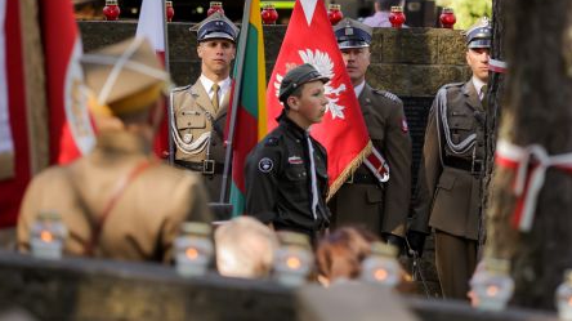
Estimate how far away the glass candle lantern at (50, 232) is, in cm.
853.1
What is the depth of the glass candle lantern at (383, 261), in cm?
835.0
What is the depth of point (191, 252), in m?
8.190
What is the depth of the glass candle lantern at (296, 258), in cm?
816.1
